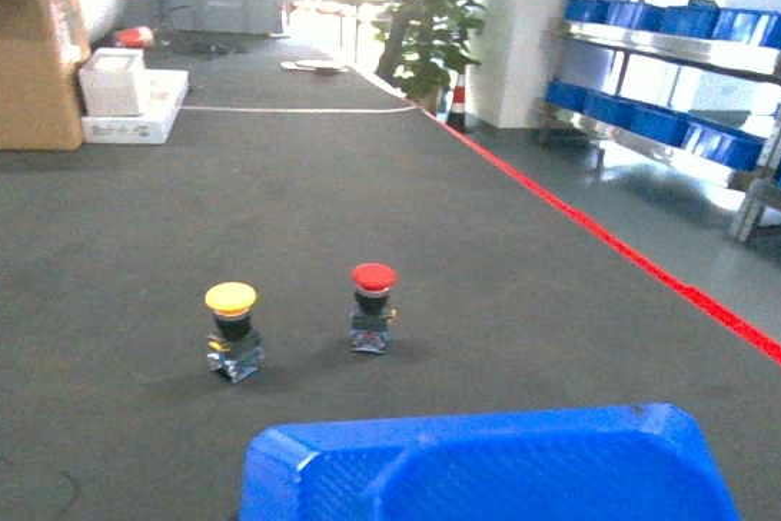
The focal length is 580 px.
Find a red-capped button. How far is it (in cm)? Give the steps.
Position in the image: (375, 305)
Edge pixels: (371, 354), (375, 262)
Size in the image = sqrt((375 - 371)**2 + (354 - 262)**2) = 92 px
Actual size ~ 8.6 cm
Distance = focal length * actual size / size in the image = 580 * 8.6 / 92 = 54.2 cm
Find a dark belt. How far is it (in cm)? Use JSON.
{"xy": [95, 414], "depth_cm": 45.8}
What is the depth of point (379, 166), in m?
1.08
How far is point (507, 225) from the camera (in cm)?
88.2
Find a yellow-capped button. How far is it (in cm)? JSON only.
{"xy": [232, 328], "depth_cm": 47.5}
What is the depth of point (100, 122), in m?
1.05
